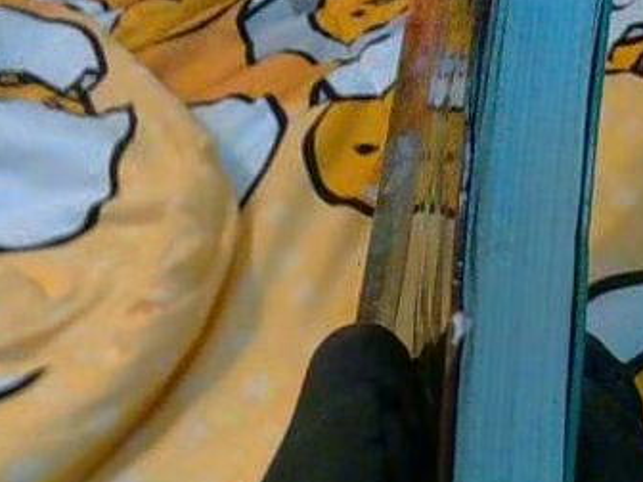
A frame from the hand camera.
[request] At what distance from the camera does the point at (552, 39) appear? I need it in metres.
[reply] 0.068
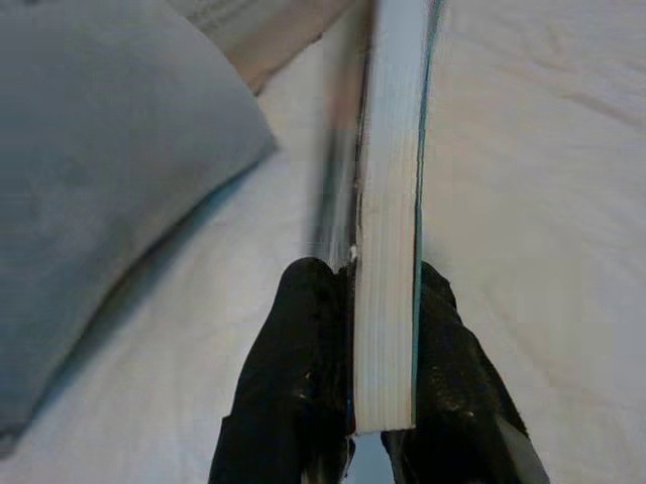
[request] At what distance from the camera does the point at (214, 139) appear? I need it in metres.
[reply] 0.390
